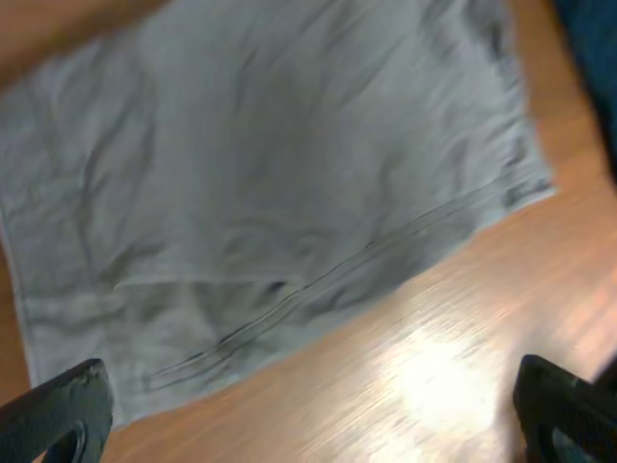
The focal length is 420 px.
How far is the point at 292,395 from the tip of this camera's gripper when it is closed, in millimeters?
229

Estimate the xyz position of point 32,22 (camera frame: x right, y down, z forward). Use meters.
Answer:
(-0.184, -0.139, 0.279)

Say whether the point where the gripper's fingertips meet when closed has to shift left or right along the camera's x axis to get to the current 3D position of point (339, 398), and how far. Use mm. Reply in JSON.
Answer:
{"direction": "right", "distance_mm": 24}

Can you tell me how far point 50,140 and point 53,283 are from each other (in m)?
0.092

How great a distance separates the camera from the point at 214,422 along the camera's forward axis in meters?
0.279

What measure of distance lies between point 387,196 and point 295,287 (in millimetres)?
130

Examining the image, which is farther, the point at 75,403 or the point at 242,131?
the point at 242,131

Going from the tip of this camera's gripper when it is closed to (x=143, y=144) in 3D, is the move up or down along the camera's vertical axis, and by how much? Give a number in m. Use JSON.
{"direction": "up", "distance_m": 0.095}

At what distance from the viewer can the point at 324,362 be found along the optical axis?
324 mm

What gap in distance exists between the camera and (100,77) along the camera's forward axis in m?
0.292

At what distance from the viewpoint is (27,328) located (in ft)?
0.775

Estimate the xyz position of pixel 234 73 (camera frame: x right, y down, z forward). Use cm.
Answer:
(-6.0, -12.8, 34.0)

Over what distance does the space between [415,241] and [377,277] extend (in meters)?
0.060

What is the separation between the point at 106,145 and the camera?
0.284m

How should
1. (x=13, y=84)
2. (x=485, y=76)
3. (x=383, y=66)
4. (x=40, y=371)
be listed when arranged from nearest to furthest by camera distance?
(x=40, y=371)
(x=13, y=84)
(x=383, y=66)
(x=485, y=76)

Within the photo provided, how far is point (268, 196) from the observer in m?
0.332

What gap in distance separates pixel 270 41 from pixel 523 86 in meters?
0.352

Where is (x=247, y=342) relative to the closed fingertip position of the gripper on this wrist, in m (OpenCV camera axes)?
(-0.044, 0.045, 0.201)

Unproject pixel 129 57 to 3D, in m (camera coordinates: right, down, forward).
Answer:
(-0.130, -0.127, 0.304)

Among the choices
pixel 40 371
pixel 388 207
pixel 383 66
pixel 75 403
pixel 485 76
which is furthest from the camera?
pixel 485 76

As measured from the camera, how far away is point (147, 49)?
1.021ft

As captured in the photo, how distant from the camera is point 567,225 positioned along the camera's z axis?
0.510m

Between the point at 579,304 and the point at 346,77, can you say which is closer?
the point at 346,77

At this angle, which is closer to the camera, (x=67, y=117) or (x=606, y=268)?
(x=67, y=117)

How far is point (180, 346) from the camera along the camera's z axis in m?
0.274

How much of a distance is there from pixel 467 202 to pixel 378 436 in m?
0.245

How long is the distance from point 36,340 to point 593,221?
2.016 feet
